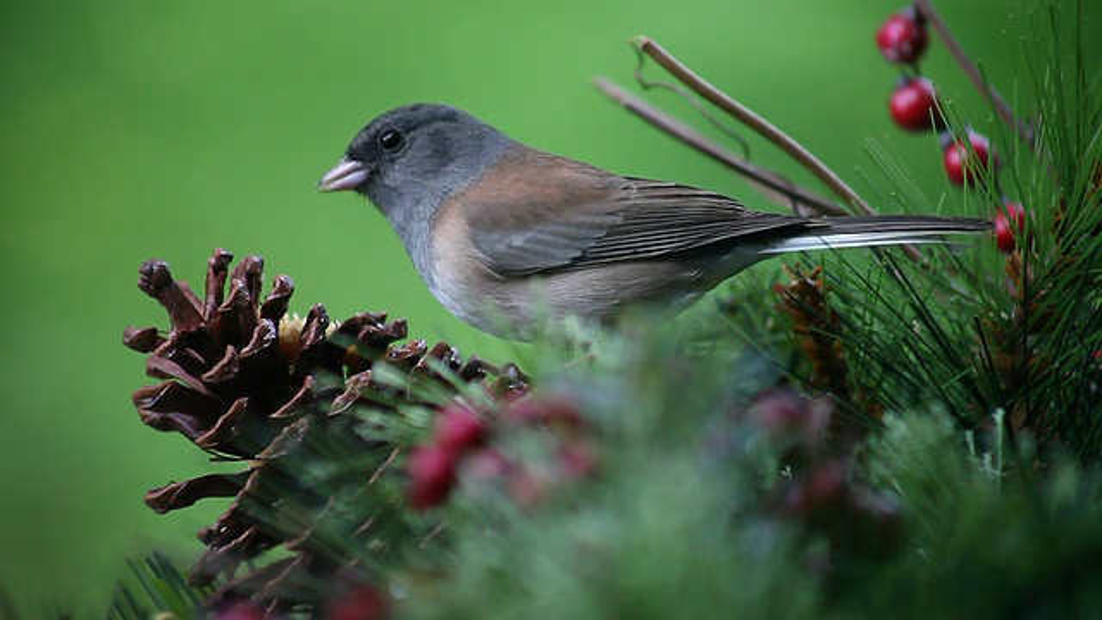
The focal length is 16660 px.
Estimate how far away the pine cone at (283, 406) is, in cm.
269.0
